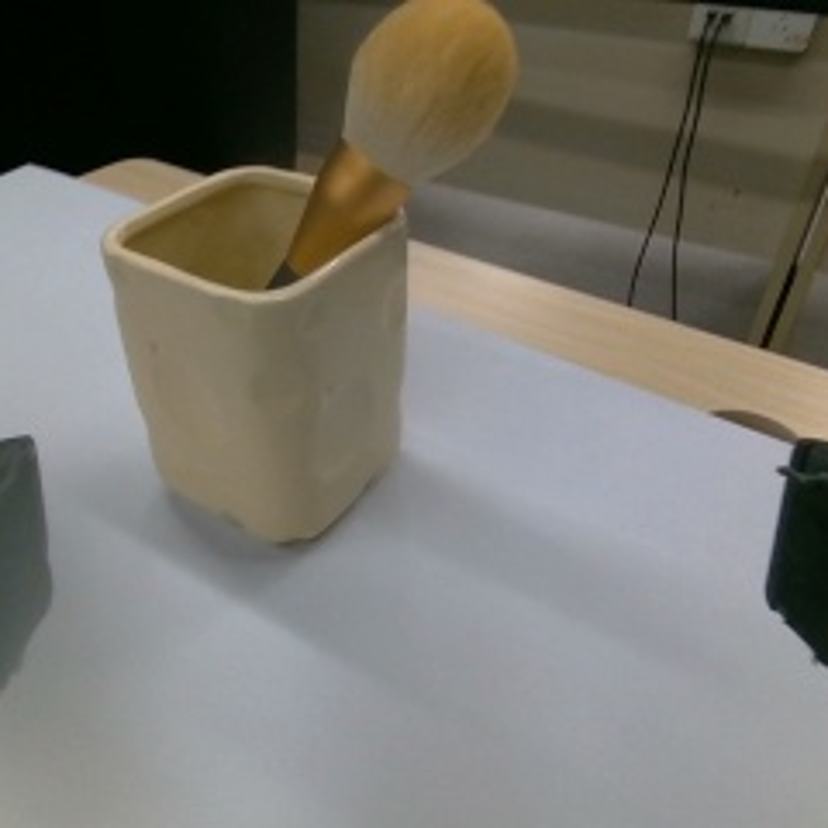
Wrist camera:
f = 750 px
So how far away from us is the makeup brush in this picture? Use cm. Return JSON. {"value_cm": 20.4}
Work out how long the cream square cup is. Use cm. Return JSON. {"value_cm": 13.5}
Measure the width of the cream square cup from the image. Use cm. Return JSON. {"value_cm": 9.5}
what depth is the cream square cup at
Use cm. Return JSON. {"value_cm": 22.3}
